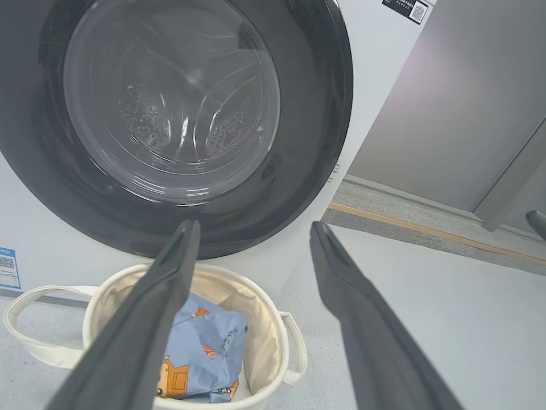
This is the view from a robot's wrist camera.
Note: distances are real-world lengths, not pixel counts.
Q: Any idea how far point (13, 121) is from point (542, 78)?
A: Roughly 2.023 m.
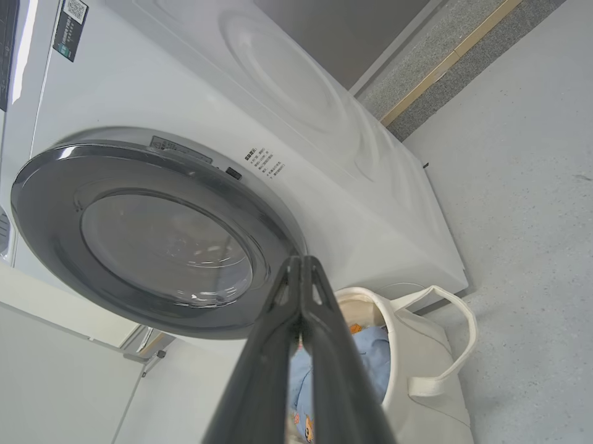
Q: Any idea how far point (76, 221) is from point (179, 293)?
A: Roughly 0.245 m.
